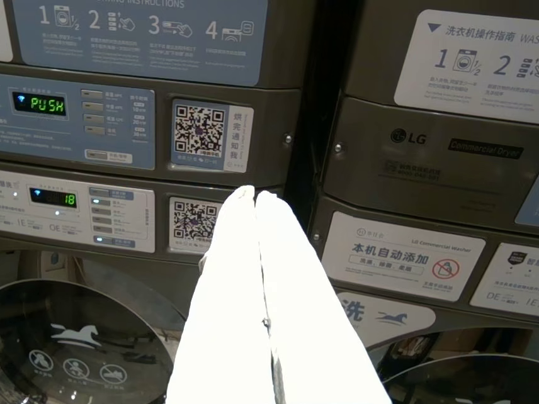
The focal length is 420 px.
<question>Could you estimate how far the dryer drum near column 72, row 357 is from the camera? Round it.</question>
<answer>0.80 m</answer>
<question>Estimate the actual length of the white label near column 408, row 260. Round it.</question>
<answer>0.19 m</answer>
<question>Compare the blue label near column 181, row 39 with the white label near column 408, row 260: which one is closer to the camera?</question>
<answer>the blue label</answer>
